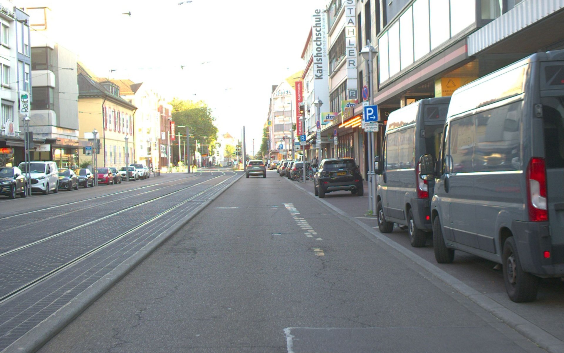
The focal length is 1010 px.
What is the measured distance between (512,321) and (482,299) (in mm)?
1532

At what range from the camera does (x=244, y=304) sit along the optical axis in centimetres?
1062

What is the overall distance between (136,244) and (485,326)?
9.31 m

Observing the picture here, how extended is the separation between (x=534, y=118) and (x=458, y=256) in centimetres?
492

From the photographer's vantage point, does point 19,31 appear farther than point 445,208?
Yes

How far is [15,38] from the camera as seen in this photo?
68.7m

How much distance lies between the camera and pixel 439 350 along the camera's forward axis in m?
8.08

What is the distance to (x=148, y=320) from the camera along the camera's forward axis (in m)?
9.71

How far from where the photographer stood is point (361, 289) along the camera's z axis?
462 inches

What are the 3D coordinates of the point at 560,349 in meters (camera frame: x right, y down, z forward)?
(2.47, 1.54, 8.88)

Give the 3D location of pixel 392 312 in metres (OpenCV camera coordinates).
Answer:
(1.14, 1.40, 10.16)

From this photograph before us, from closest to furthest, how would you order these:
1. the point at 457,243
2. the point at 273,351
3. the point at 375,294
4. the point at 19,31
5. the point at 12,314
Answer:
the point at 273,351
the point at 12,314
the point at 375,294
the point at 457,243
the point at 19,31

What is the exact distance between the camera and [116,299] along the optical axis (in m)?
11.0

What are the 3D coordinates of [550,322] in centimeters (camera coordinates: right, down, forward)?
(246, 135, 916)

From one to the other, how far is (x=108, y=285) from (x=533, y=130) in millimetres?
5140

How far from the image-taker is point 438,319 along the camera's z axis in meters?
9.58

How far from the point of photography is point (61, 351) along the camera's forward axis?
321 inches

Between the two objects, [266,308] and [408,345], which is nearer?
[408,345]

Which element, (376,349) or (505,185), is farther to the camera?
(505,185)

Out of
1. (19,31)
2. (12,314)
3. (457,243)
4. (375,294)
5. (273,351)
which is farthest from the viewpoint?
(19,31)

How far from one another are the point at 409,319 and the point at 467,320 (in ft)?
1.79

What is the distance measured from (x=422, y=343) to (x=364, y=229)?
13194 millimetres

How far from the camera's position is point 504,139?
1075 cm
